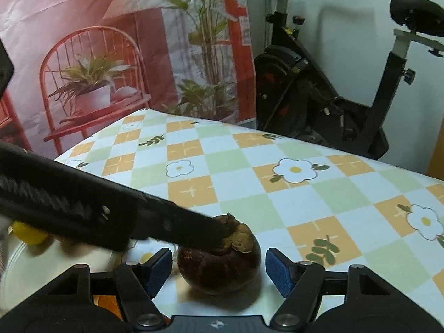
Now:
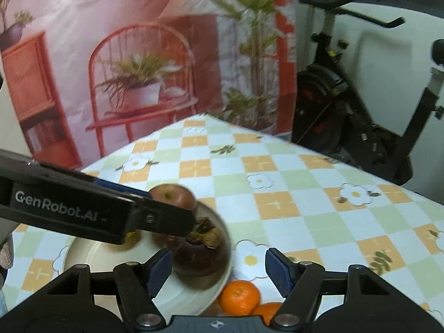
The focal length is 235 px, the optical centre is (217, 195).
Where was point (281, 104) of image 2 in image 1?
[240, 90]
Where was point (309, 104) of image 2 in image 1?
[271, 86]
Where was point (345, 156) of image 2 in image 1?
[316, 137]
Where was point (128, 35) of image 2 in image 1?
[74, 41]
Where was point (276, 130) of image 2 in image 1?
[238, 118]
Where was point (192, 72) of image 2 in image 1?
[141, 69]
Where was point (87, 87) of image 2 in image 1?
[40, 98]
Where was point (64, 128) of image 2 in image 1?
[23, 142]
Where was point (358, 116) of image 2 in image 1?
[317, 90]
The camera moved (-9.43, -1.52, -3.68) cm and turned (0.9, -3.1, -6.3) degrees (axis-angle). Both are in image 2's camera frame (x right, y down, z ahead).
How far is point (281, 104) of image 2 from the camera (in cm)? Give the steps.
Match in image 1: (240, 90)
Lens distortion: too large to triangulate
Depth by eye ~ 104.5 cm
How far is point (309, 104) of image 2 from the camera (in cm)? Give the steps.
Match in image 1: (271, 86)
Lens distortion: too large to triangulate
Depth by eye ~ 108.1 cm
